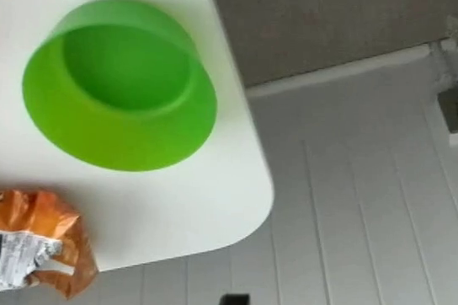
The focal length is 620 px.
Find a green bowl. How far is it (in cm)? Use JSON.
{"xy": [116, 83], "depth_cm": 43.2}
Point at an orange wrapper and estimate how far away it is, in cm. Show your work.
Pixel: (15, 229)
Opposite edges: (2, 284), (21, 190)
Size in the image = sqrt((21 - 2)^2 + (284 - 190)^2) = 96 px
True size ≈ 8.1 cm
Distance from the camera = focal length * true size / size in the image = 620 * 8.1 / 96 = 52.3 cm
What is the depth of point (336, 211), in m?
1.162
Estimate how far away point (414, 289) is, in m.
1.035
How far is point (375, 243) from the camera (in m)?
1.105
